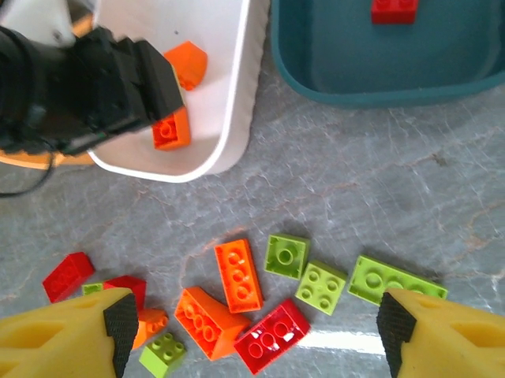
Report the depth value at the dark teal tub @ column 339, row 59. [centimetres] Roughly 26.0 cm.
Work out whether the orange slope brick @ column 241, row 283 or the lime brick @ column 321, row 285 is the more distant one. The orange slope brick.
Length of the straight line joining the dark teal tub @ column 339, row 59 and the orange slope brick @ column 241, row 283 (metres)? Roughly 0.218 m.
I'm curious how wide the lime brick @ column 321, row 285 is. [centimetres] Roughly 3.2 cm.
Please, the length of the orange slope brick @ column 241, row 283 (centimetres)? Roughly 6.4 cm.
